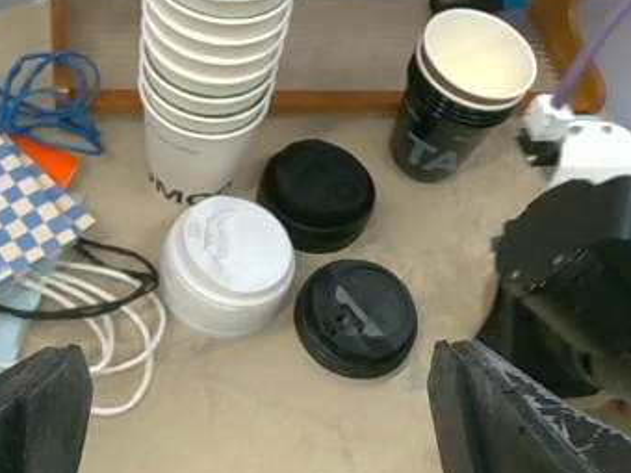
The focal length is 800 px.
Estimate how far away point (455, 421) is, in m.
0.138
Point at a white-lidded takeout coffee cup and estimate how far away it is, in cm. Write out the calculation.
Position in the image: (227, 264)
Edge pixels: (195, 330), (258, 204)
Size in pixels = √((258 − 195)² + (330 − 204)²) = 141 px
Actual size ≈ 9.8 cm
Depth = focal length × actual size / size in pixels = 800 × 9.8 / 141 = 55.6 cm
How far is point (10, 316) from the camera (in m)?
0.522
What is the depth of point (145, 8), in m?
0.466
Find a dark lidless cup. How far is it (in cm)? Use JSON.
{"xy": [463, 89], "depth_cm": 56.8}
